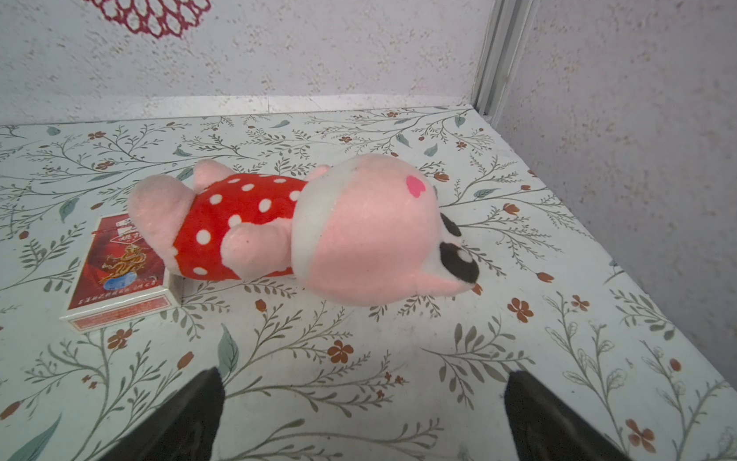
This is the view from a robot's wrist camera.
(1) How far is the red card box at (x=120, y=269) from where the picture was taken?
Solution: 19.9cm.
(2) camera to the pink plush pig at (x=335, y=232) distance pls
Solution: 15.2cm.
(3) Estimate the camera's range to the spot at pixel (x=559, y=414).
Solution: 7.5cm.
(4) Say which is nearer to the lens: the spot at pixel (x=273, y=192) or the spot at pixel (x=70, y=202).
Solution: The spot at pixel (x=273, y=192).
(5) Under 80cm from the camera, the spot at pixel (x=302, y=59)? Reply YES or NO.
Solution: YES.
